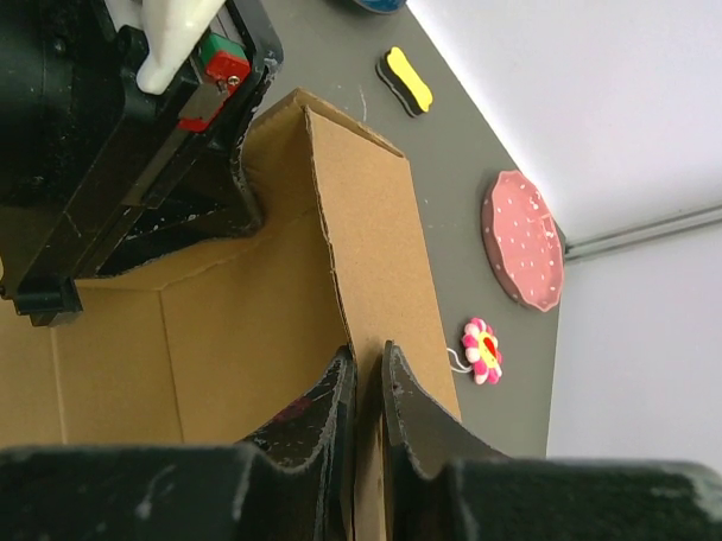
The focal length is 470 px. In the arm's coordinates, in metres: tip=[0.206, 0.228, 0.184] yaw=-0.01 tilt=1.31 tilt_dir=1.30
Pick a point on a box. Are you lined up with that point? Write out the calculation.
Box: at (188, 349)
Where the gripper would land if lowered straight down: (169, 392)
Error right in the image ≈ 0.000 m
Error up in the image ≈ 0.021 m
Image right, in the arm's axes = (cos(yaw), sin(yaw)) = (cos(-0.01), sin(-0.01)) = (1.000, -0.010)
Image up, in the arm's axes = (-sin(yaw), cos(yaw)) = (0.010, 1.000)
Move = error right × image right + error up × image up = 0.000 × (1.000, -0.010) + 0.021 × (0.010, 1.000) = (0.000, 0.021) m
Goal = tip + move = (0.206, 0.228) + (0.000, 0.021) = (0.206, 0.249) m
Distance to move = √(0.000² + 0.021²) = 0.021 m
Lined up (within 0.02 m)? 0.021 ≥ 0.02, so no
